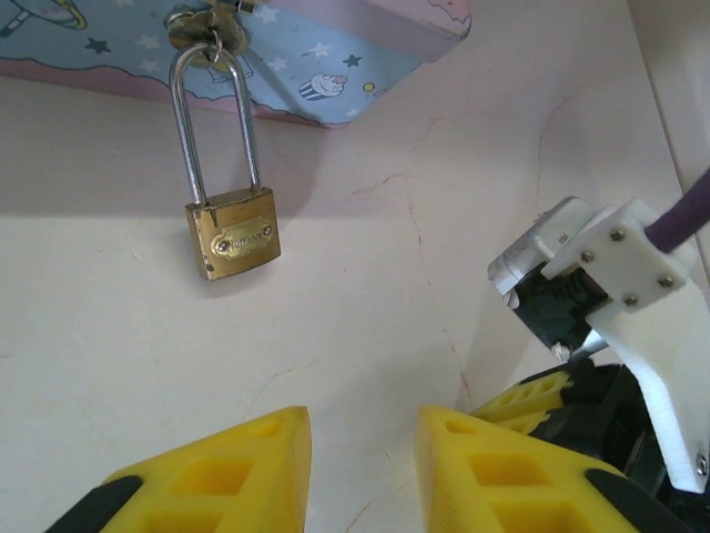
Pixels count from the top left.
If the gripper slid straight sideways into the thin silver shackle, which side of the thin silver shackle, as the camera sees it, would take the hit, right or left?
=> right
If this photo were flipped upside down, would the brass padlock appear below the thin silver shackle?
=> no
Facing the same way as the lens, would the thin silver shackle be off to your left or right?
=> left
